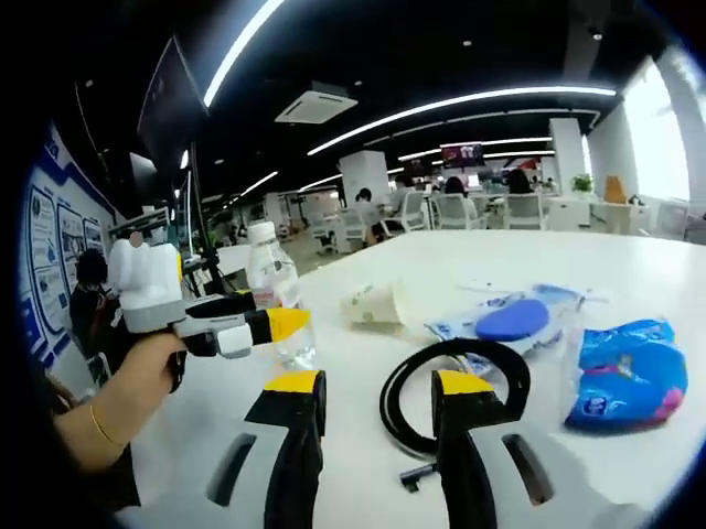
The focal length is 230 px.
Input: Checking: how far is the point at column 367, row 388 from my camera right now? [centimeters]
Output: I'd say 22.0 centimeters.
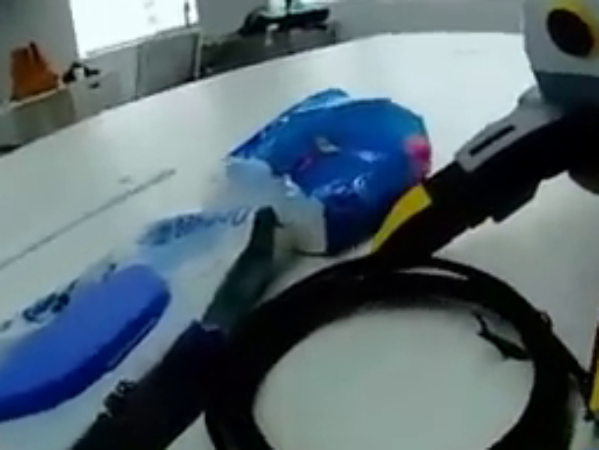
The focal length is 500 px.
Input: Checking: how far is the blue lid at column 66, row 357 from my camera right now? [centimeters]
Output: I'd say 18.5 centimeters.
